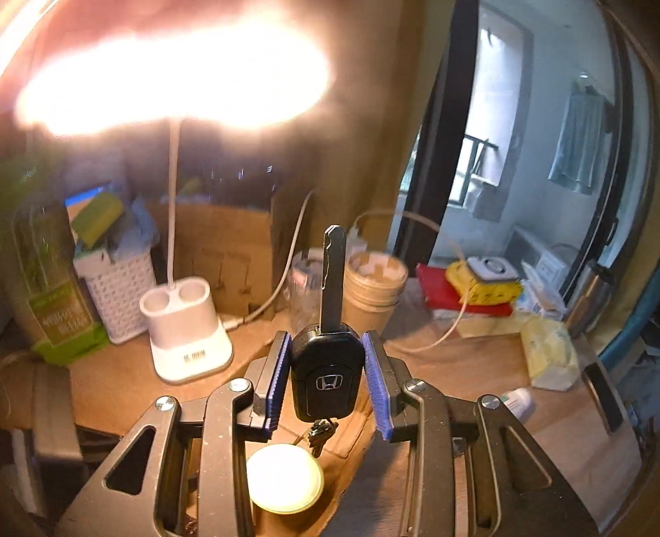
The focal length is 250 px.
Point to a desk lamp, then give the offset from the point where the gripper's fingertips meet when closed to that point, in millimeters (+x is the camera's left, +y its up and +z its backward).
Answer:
(187,339), offset (168, -48, -140)

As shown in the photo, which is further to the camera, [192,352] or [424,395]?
[192,352]

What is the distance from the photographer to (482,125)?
1.674 m

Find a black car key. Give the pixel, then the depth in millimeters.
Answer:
[327,368], 102 millimeters

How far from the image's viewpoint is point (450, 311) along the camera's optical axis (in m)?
0.372

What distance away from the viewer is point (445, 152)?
421 millimetres

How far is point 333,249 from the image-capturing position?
9.6 centimetres

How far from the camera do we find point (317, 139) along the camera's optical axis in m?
0.333

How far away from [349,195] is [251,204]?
18.2 cm

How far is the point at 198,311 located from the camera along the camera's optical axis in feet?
0.866

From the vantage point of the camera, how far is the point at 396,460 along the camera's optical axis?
19.6 cm

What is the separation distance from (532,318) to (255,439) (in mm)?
445

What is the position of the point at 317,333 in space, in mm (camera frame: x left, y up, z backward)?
(3, -26, -103)

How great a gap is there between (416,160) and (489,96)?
2.064 m

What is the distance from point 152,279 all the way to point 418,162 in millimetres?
518

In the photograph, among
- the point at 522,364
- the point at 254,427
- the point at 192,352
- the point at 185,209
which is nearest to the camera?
the point at 254,427

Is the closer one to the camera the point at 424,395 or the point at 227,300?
the point at 424,395

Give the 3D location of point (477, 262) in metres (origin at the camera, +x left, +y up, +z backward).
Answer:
(-0.250, 0.011, -0.365)

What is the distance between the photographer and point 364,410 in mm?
232
